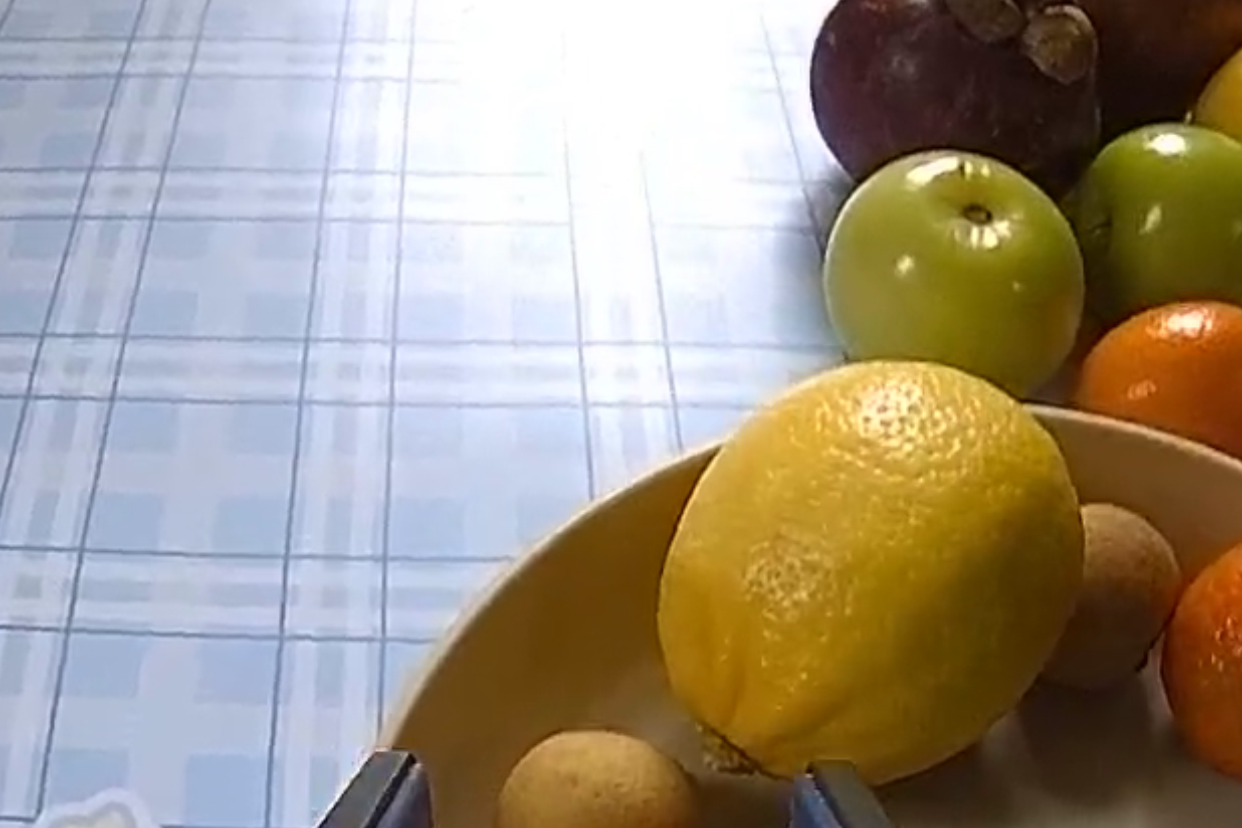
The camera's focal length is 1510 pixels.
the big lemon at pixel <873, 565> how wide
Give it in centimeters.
5
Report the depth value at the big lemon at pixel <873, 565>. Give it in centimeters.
18
